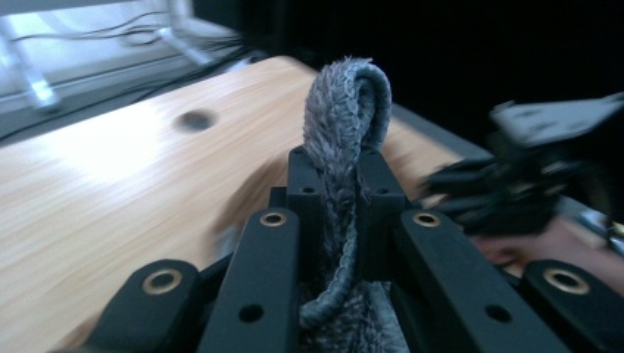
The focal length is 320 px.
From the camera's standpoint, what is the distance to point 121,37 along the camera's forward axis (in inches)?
74.13

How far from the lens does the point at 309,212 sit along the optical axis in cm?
8.6

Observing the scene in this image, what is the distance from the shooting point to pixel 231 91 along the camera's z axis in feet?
1.702

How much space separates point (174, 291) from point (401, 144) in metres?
0.464

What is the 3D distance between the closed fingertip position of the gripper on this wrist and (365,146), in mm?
23

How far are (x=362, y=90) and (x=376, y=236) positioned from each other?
0.060m

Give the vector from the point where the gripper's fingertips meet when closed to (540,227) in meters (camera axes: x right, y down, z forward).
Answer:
(0.175, 0.044, 0.141)

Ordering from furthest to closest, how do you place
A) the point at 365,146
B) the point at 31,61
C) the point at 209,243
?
the point at 31,61 → the point at 209,243 → the point at 365,146

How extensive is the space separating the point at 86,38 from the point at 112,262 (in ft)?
6.802

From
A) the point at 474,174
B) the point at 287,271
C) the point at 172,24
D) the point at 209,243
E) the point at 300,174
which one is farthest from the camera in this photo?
the point at 172,24

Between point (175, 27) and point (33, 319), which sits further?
point (175, 27)

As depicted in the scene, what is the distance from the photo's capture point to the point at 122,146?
39.9 centimetres

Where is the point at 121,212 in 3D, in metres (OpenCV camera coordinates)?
(-0.200, 0.037, 0.332)

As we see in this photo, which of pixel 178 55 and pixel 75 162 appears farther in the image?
pixel 178 55

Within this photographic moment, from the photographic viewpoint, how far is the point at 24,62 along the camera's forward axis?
5.070ft

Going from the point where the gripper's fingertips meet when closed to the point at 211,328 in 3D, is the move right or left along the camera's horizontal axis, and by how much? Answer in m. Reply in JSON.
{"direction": "left", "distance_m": 0.020}

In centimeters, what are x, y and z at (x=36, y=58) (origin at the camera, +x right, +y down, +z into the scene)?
(-139.4, -60.0, 160.1)

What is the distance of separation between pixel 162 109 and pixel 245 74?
0.539ft

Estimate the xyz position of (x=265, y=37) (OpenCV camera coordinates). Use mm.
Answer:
(-254, -762, 1742)

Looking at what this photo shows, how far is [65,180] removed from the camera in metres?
0.350

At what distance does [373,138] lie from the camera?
0.127 m

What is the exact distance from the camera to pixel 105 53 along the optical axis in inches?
68.54

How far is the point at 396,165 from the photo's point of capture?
1.483ft

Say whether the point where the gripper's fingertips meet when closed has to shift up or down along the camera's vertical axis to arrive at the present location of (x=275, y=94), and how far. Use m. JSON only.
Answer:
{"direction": "up", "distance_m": 0.132}

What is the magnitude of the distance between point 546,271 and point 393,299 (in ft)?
0.112

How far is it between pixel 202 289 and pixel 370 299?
0.047 meters
